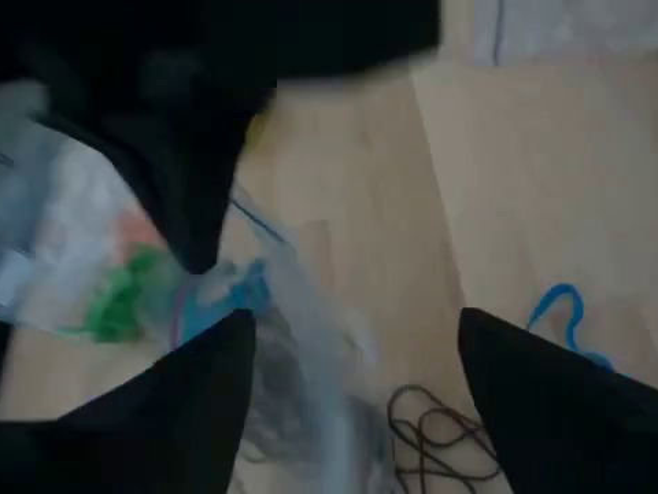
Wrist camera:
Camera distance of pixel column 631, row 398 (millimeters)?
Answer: 64mm.
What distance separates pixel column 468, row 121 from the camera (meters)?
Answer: 0.323m.
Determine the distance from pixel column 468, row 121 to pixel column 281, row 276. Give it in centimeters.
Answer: 18.0cm.
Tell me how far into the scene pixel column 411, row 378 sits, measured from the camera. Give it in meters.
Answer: 0.271m.
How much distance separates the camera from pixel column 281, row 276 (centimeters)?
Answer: 34.3cm.
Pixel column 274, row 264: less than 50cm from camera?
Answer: Yes.
